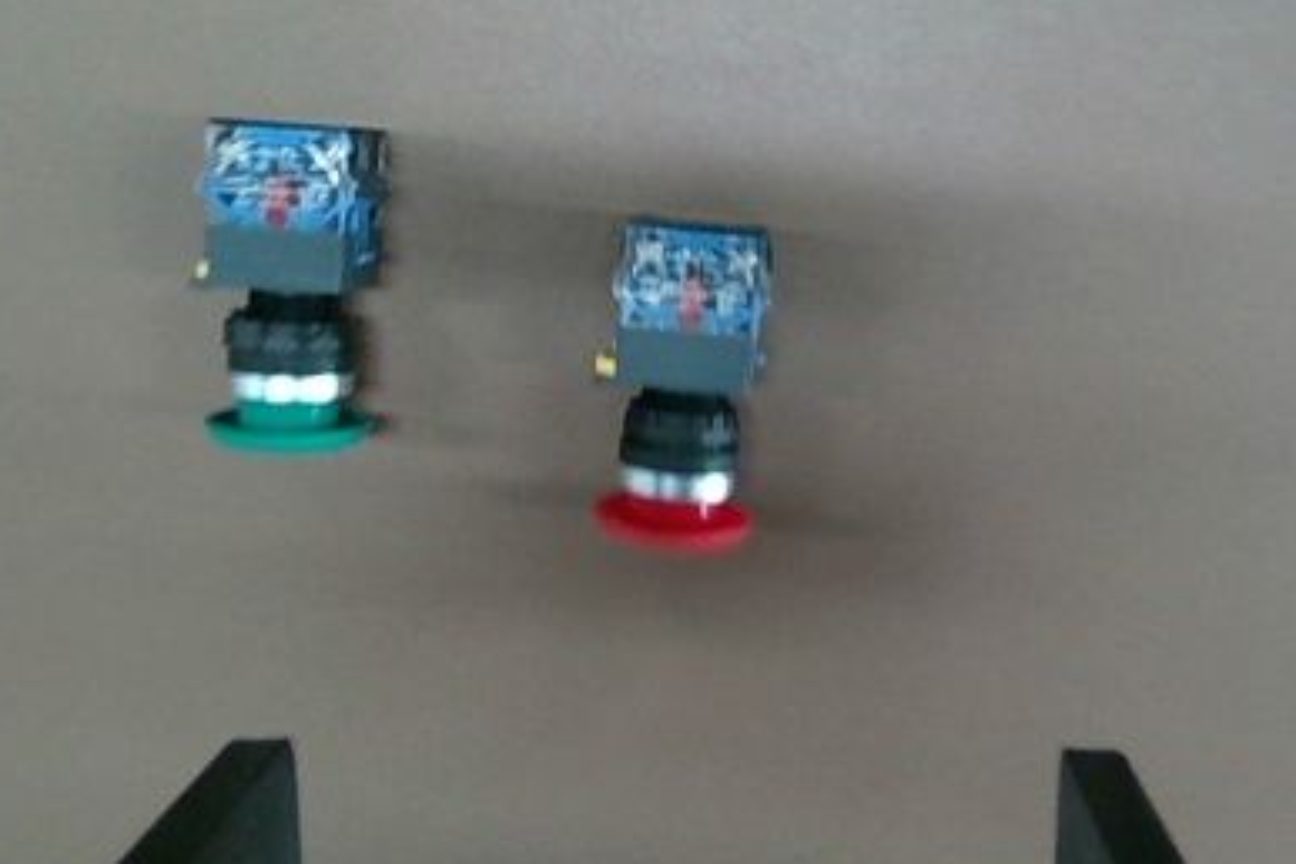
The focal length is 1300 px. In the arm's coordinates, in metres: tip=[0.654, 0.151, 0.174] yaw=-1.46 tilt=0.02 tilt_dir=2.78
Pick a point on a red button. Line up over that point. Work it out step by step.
Red button: pixel (684, 393)
Spot straight below the gripper: (731, 471)
Offset right in the image ~ -0.011 m
Offset up in the image ~ 0.018 m
Image right, in the arm's axes = (cos(yaw), sin(yaw)) = (cos(-1.46), sin(-1.46)) = (0.111, -0.994)
Image up, in the arm's axes = (-sin(yaw), cos(yaw)) = (0.994, 0.111)
Move = offset right * image right + offset up * image up = -0.011 * (0.111, -0.994) + 0.018 * (0.994, 0.111) = (0.017, 0.013) m
New position = tip + move = (0.654, 0.151) + (0.017, 0.013) = (0.671, 0.164) m
Length of the move = sqrt(0.017**2 + 0.013**2) = 0.021 m
Already lined up (within 0.02 m)? 0.021 >= 0.02, so no
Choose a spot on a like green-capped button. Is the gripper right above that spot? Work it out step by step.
Like green-capped button: pixel (289, 306)
Spot straight below the gripper: (731, 471)
Offset right in the image ~ -0.104 m
Offset up in the image ~ 0.042 m
Image right, in the arm's axes = (cos(yaw), sin(yaw)) = (cos(-1.46), sin(-1.46)) = (0.111, -0.994)
Image up, in the arm's axes = (-sin(yaw), cos(yaw)) = (0.994, 0.111)
Move = offset right * image right + offset up * image up = -0.104 * (0.111, -0.994) + 0.042 * (0.994, 0.111) = (0.030, 0.108) m
New position = tip + move = (0.654, 0.151) + (0.030, 0.108) = (0.684, 0.259) m
Length of the move = sqrt(0.030**2 + 0.108**2) = 0.112 m
Lined up (within 0.02 m)? 0.112 >= 0.02, so no
